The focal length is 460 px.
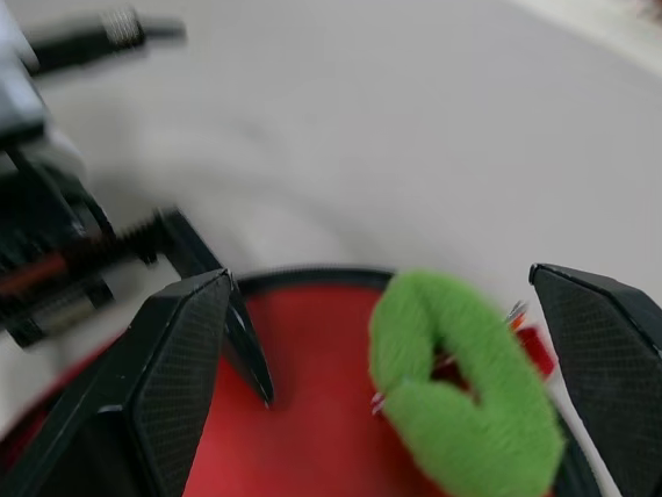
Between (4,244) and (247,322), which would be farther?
(247,322)

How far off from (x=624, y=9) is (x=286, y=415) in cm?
51.1

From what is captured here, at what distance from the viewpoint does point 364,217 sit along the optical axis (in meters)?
0.24

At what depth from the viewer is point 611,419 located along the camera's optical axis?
75 mm

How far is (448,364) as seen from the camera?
162mm

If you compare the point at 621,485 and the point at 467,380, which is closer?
the point at 621,485

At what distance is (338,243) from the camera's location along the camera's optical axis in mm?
226

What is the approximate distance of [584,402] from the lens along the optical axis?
8.4 cm

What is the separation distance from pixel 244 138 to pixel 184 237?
0.11m

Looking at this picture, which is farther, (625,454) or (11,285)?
(11,285)

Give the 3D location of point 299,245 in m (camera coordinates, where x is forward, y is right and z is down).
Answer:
(0.224, -0.015, -0.001)

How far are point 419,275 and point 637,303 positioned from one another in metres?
0.09

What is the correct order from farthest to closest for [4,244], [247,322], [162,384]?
1. [247,322]
2. [4,244]
3. [162,384]

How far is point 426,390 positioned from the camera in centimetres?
14.3

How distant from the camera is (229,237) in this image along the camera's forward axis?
0.730ft

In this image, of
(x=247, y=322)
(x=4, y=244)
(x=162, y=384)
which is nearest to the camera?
(x=162, y=384)

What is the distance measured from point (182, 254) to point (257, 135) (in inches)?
4.75

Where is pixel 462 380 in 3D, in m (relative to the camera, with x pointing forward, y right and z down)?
(0.162, 0.047, 0.047)

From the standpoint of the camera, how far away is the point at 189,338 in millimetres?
78

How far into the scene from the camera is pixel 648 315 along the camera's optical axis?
0.07m

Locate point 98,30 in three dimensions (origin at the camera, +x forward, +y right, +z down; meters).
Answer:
(0.150, -0.077, -0.072)

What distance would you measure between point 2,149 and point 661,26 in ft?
1.64

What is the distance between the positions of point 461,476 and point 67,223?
13.6 centimetres
